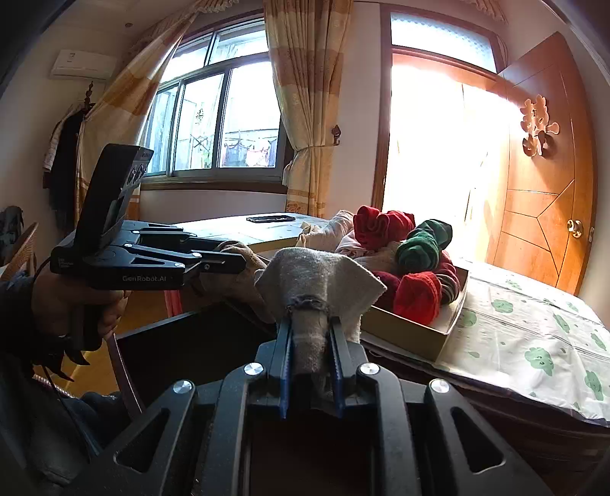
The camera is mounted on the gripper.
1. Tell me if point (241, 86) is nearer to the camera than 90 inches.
yes
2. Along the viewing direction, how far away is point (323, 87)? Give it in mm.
1094 millimeters
